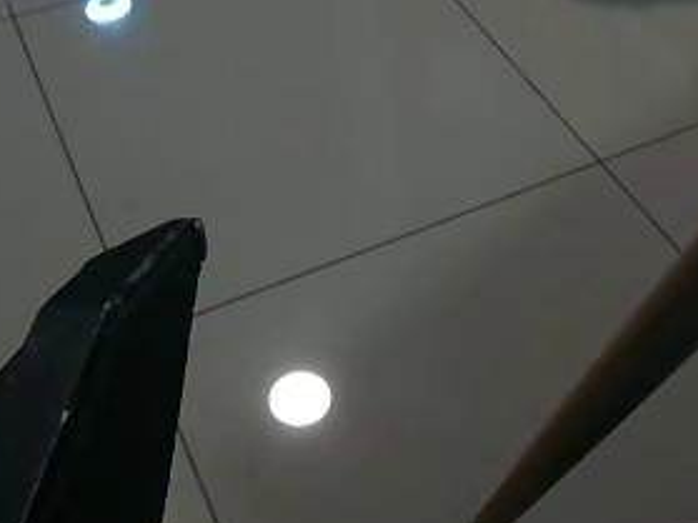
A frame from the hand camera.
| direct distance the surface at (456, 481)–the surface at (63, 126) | 61.2 centimetres |
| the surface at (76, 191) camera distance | 113.5 centimetres |
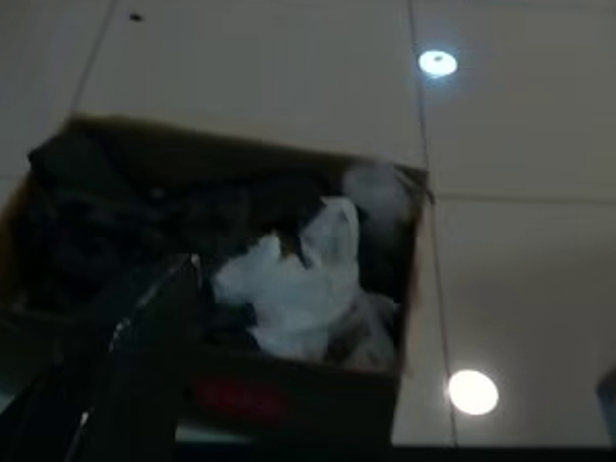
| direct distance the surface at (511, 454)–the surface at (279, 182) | 40.0 centimetres |
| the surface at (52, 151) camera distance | 96.1 centimetres |
